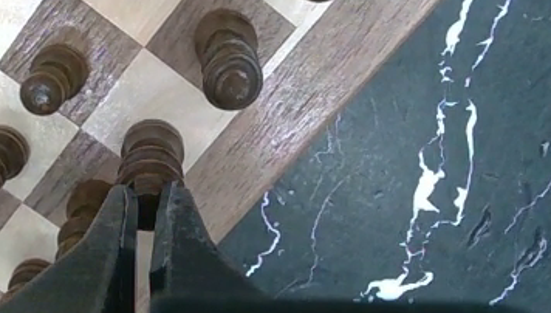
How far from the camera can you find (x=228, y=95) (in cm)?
14.3

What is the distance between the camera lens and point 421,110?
22.5 cm

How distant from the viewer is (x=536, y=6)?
21.6cm

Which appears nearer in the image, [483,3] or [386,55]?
[386,55]

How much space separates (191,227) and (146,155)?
69mm

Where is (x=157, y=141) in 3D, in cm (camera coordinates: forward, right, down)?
(18.7, -3.4, -0.4)

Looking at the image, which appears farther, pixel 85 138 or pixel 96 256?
pixel 85 138

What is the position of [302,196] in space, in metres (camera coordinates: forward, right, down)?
(0.232, 0.008, 0.013)

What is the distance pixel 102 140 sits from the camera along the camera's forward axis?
7.56 inches

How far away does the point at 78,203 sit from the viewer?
0.19 metres

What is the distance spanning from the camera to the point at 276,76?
0.625 ft

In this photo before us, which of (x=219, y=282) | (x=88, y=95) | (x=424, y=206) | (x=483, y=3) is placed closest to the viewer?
(x=219, y=282)

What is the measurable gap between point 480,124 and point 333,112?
5.9 centimetres

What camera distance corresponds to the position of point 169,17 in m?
0.18

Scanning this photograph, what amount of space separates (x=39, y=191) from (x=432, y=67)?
12.8cm

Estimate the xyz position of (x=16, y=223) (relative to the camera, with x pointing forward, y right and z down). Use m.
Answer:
(0.199, -0.080, 0.021)

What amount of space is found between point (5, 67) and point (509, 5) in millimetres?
153

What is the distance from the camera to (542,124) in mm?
231

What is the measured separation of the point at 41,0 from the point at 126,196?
7.1cm

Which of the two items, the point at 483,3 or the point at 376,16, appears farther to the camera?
the point at 483,3

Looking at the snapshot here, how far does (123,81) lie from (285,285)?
100 millimetres

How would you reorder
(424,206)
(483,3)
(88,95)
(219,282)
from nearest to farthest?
(219,282) < (88,95) < (483,3) < (424,206)

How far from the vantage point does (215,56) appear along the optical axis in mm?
146
